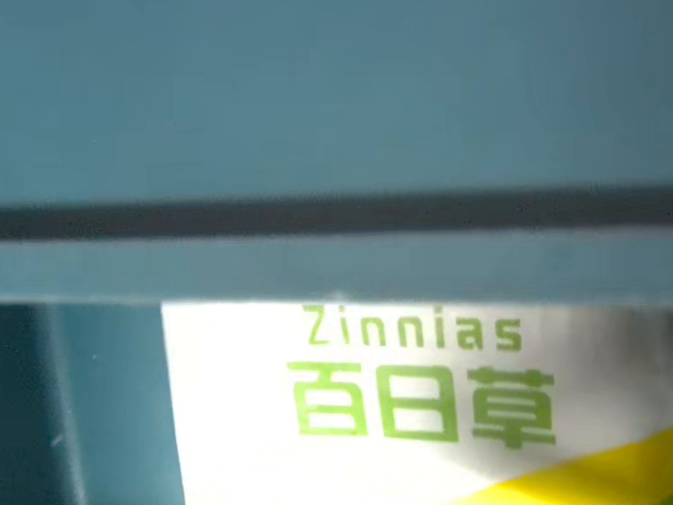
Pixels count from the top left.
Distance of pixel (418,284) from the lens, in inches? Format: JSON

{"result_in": 2.2}

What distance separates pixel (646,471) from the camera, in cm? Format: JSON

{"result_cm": 10.6}

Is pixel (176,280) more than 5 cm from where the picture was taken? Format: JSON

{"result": true}

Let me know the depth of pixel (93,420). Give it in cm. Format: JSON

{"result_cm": 17.0}

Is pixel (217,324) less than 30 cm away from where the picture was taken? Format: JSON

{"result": true}

